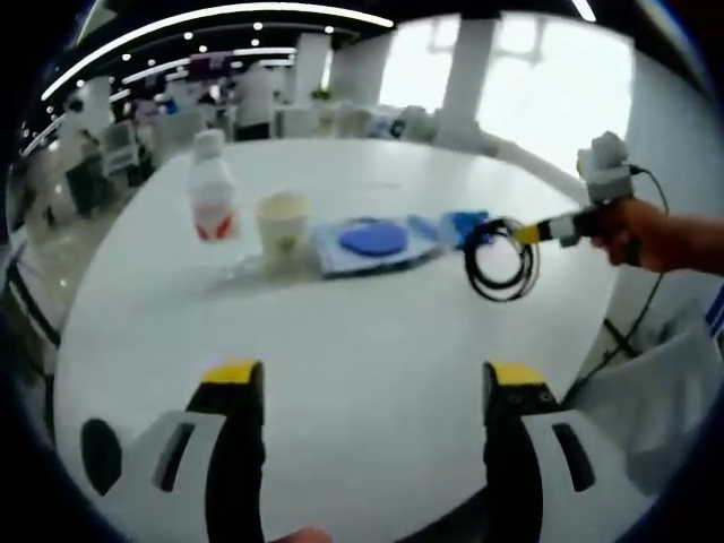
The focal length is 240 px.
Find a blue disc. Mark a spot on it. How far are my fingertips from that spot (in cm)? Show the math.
Where the fingertips would meet: pixel (366, 358), depth ≈ 12.4 cm
Blue disc: pixel (380, 238), depth ≈ 36.2 cm
Forward = object depth − fingertip depth = 36.2 − 12.4 = 23.8 cm
Right of the fingertips ≈ 1.7 cm
Down from the fingertips ≈ -9.2 cm
Straight-line distance = √(forward² + right² + down²) = √(23.8² + 1.7² + (-9.2)²) = 25.6 cm
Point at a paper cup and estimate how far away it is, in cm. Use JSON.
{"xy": [283, 214], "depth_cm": 25.3}
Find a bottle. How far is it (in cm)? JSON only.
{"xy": [212, 187], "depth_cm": 19.0}
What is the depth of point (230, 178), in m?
0.207
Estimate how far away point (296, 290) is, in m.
0.270
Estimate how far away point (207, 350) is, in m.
0.186
